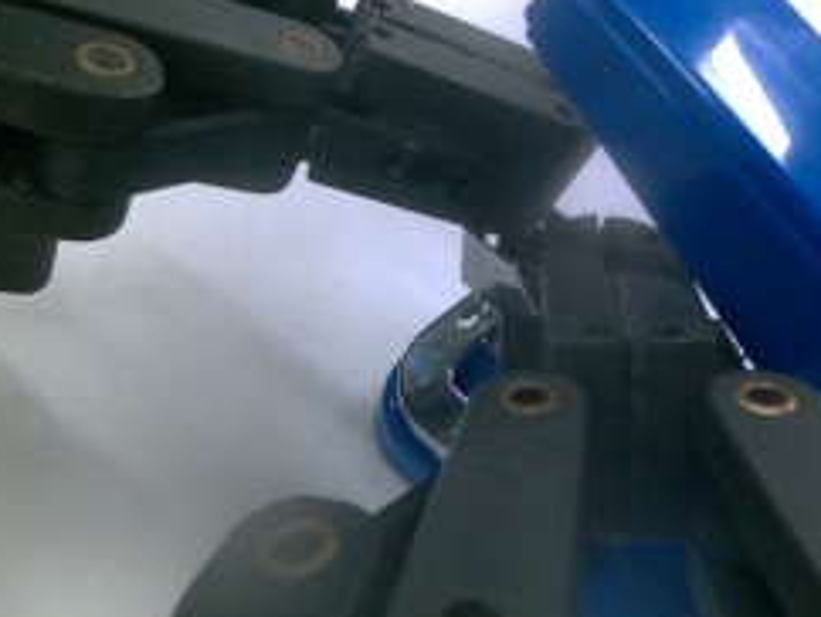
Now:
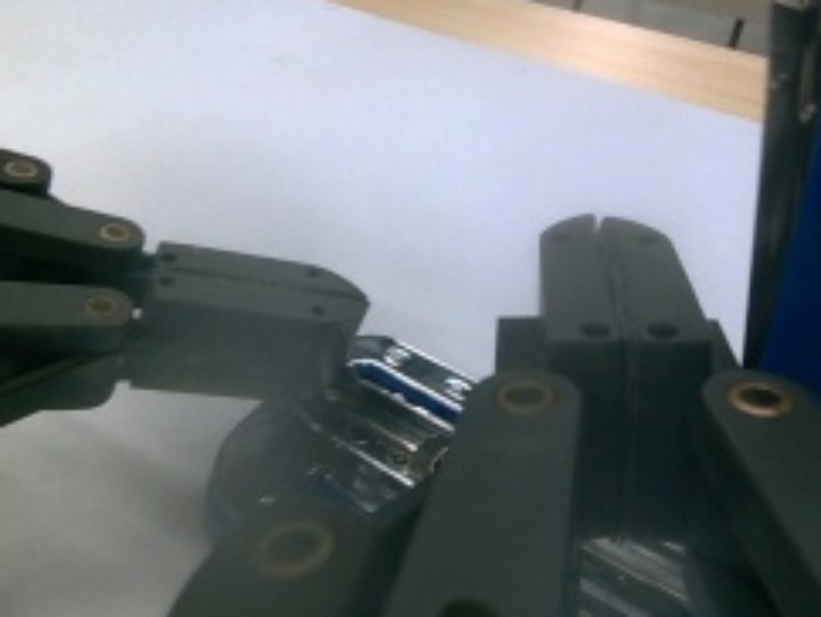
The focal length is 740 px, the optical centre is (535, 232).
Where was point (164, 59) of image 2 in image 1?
out of view
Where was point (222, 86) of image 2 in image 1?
out of view
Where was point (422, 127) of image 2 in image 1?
hidden
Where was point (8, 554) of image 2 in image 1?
[150, 418]
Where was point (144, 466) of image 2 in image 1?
[297, 347]
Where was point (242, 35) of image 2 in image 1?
out of view
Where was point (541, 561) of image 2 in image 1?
on the gripper
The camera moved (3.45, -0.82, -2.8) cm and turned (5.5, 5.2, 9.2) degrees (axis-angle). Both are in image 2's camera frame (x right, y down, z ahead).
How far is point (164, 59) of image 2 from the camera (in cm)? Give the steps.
Match in image 1: out of view, so can't triangulate
Depth ≈ 32.8 cm
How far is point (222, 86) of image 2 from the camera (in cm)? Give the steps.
Match in image 1: out of view, so can't triangulate
Depth ≈ 30.8 cm
